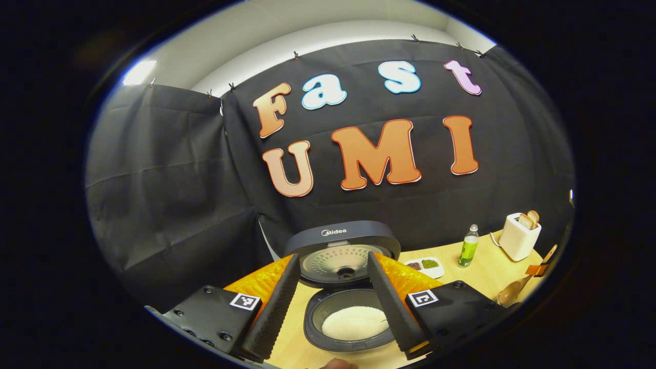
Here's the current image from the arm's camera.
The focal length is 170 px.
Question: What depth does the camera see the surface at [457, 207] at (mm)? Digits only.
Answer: 567

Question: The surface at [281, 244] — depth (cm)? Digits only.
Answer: 112.8

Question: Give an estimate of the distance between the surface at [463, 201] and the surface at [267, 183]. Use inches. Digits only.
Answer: 43.5

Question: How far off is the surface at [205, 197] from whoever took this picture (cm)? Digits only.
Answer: 69.8

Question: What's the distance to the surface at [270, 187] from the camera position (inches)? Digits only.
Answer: 39.8

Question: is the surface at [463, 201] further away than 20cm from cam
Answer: Yep

